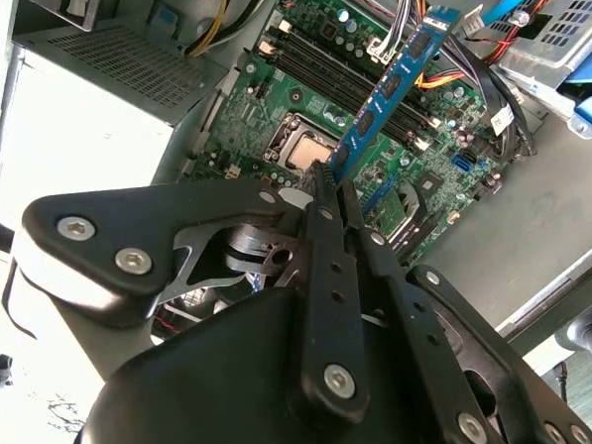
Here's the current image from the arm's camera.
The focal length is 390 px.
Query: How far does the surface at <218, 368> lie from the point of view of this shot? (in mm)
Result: around 66mm
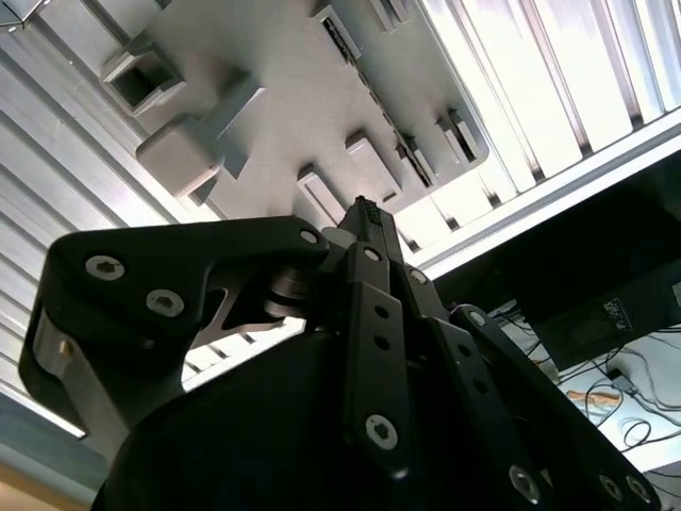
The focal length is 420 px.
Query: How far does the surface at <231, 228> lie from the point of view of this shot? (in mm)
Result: around 105mm
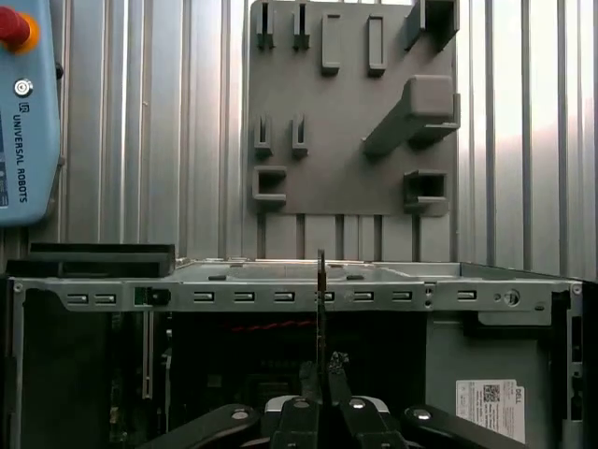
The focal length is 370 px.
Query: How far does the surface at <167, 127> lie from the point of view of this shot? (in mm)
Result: around 372mm
